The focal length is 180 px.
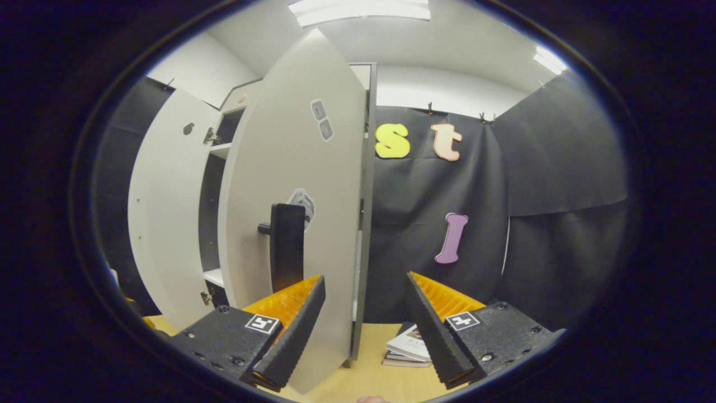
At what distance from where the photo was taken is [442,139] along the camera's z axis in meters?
0.825

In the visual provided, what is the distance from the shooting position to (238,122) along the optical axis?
473 mm

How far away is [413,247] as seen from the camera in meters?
0.789

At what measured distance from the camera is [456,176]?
0.787 m

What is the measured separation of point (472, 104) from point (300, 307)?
1.385m

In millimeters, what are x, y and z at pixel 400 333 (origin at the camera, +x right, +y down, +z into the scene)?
(163, 565, 509)

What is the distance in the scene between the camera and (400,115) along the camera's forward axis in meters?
0.901

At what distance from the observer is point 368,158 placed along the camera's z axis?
0.334 metres

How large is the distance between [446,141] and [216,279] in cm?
119.5

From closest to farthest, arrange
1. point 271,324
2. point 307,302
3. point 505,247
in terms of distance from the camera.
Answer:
point 271,324 < point 307,302 < point 505,247

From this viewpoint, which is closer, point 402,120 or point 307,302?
point 307,302

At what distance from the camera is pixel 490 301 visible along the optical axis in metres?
0.653

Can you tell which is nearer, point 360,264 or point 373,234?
point 360,264

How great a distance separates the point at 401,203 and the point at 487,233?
48.7cm

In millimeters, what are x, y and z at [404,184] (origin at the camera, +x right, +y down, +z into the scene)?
(214, -115, 823)

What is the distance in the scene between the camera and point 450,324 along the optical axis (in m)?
0.061

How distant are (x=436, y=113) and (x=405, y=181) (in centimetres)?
55.8

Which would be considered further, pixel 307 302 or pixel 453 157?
pixel 453 157

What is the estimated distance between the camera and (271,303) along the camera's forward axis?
9.0cm

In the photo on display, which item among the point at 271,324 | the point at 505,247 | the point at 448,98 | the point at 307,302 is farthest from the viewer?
the point at 448,98

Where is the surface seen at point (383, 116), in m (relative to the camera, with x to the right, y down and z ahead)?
(0.143, -0.591, 0.920)

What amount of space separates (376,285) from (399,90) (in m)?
1.371

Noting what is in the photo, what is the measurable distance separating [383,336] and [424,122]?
126.9 cm
